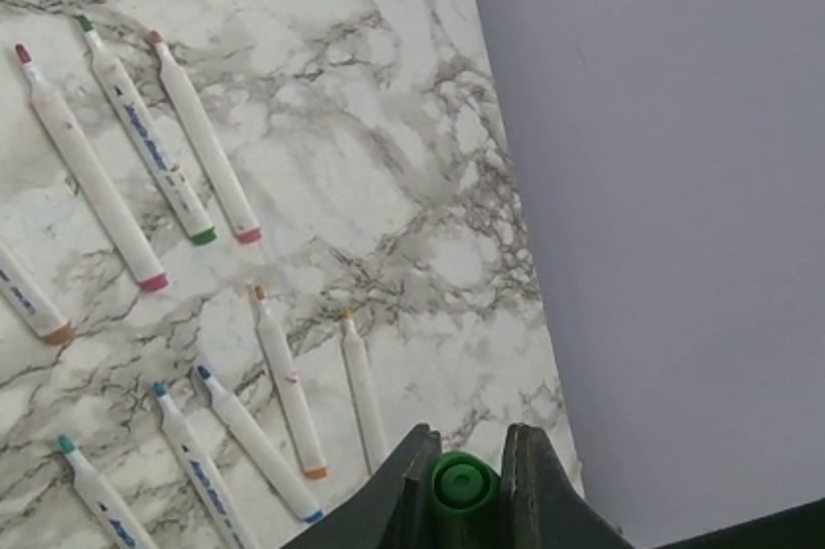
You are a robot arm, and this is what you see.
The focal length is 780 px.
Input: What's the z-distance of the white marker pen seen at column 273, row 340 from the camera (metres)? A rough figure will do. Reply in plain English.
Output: 0.42 m.
